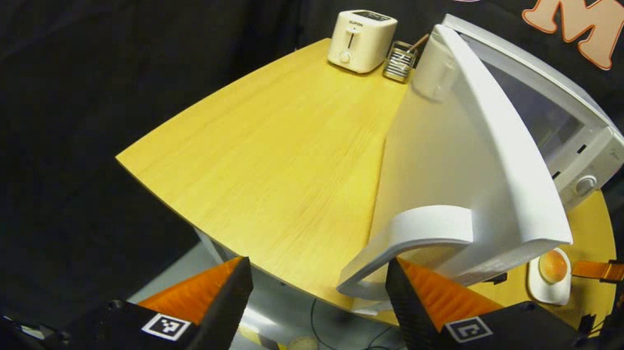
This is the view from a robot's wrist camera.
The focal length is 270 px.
the cream toaster located at <361, 41> compared to point <490, 173>, nearer	Point <490, 173>.
point <133, 82> depth	414 mm.
camera range to point <213, 294>	105 mm.
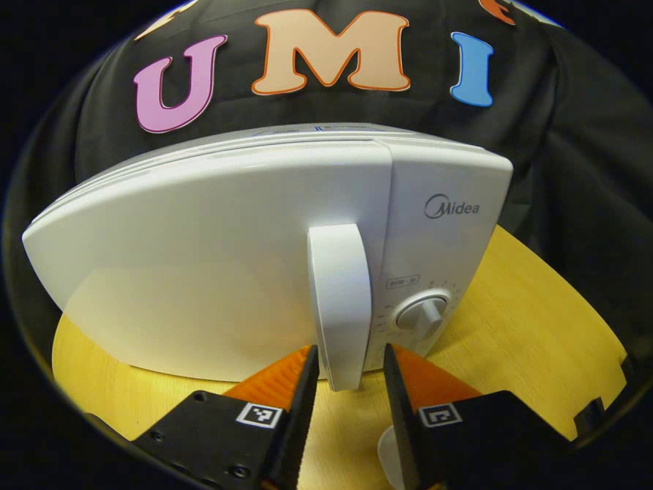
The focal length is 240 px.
point <383, 77> compared to point <457, 396>, nearer	Point <457, 396>.
point <281, 116> depth	431 mm.
camera range to point <178, 266>	100 mm.
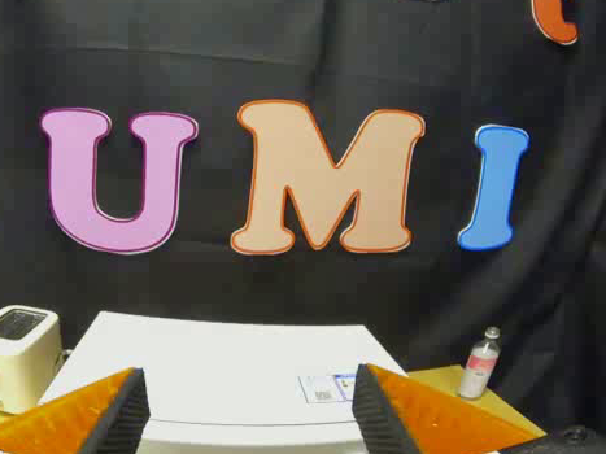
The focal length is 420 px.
the small sticker located at <327, 387> compared to the small bottle located at <482, 365>, nearer	The small sticker.
the white toaster located at <11, 357> depth	485 mm.
camera range to point <145, 17>	636 mm.
